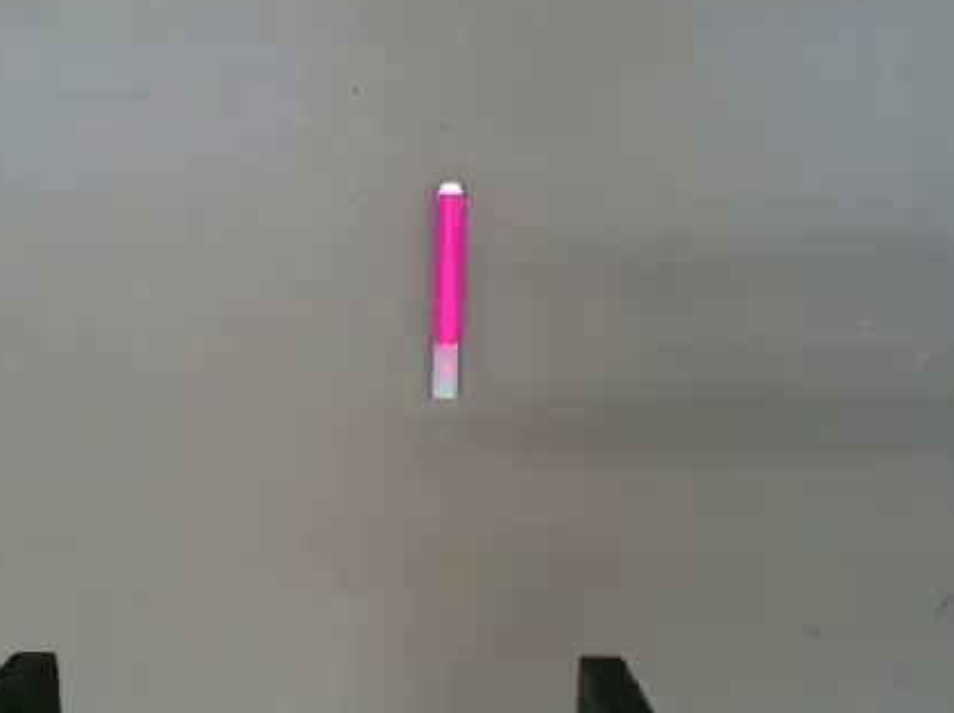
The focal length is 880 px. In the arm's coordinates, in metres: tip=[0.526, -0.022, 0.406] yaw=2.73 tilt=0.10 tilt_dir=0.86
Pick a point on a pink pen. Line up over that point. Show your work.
Pink pen: pixel (449, 195)
Spot straight below the gripper: (387, 322)
Offset right in the picture ≈ 0.038 m
Offset up in the picture ≈ 0.078 m
Picture right, in the arm's axes = (cos(yaw), sin(yaw)) = (cos(2.73), sin(2.73)) = (-0.916, 0.400)
Picture up, in the arm's axes = (-sin(yaw), cos(yaw)) = (-0.400, -0.916)
Move = offset right × picture right + offset up × picture up = 0.038 × (-0.916, 0.400) + 0.078 × (-0.400, -0.916) = (-0.066, -0.056) m
New position = tip + move = (0.526, -0.022) + (-0.066, -0.056) = (0.460, -0.078) m
Length of the move = √((-0.066)² + (-0.056)²) = 0.087 m
Already lined up (within 0.02 m)? 0.087 ≥ 0.02, so no
